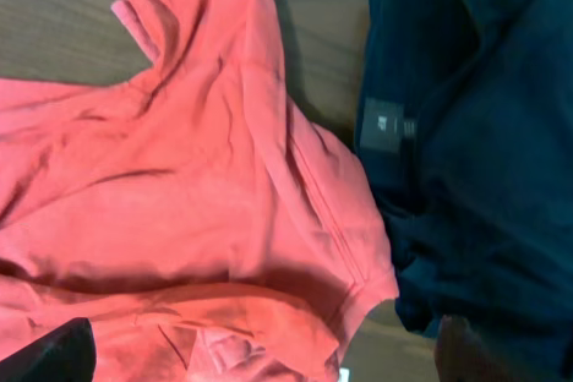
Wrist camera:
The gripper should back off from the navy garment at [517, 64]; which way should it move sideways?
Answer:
Left.
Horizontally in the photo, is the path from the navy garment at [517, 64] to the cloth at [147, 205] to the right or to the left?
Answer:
Left.
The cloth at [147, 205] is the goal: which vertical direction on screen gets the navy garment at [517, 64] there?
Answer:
Down.
